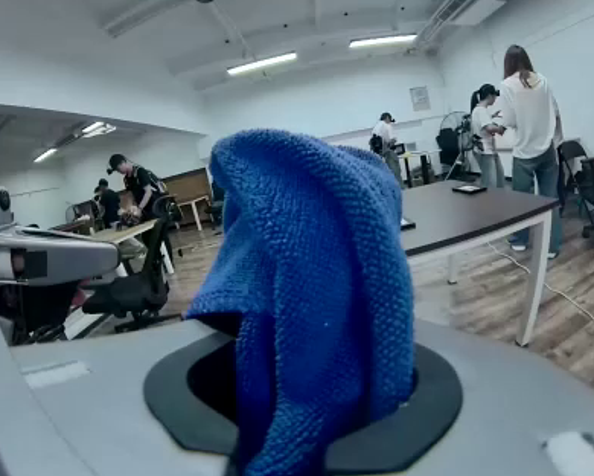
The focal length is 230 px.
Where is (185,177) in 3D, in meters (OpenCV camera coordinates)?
(-2.661, -1.340, 5.020)

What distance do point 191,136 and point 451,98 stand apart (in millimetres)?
6006

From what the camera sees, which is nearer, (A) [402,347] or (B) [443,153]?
(A) [402,347]

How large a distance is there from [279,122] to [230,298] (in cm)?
525.3

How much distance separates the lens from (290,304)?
69 millimetres

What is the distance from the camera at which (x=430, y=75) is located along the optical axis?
155.21 inches

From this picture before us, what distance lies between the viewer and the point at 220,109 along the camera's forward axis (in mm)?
4575

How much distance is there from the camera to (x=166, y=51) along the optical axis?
2827 mm

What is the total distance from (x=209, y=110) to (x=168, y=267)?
3713 millimetres

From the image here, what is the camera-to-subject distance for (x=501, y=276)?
135.1 cm

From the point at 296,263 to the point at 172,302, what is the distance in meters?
2.535

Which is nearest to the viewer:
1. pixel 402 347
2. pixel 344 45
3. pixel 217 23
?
pixel 402 347

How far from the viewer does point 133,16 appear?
1681mm

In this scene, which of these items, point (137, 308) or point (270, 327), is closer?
point (270, 327)

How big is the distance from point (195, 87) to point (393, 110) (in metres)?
4.499

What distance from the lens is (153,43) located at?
251.4 centimetres

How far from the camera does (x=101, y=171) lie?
450.9cm

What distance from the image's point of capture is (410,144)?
4.031 meters

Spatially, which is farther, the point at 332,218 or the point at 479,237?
the point at 479,237

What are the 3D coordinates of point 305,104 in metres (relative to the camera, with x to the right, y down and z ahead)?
(0.161, -2.899, 4.467)

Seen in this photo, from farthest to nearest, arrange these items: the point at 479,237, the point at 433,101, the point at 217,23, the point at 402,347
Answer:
the point at 433,101
the point at 217,23
the point at 479,237
the point at 402,347

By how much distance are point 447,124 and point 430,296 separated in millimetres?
4595

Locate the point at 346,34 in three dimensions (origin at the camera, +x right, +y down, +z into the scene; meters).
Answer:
(0.837, -3.483, 2.954)
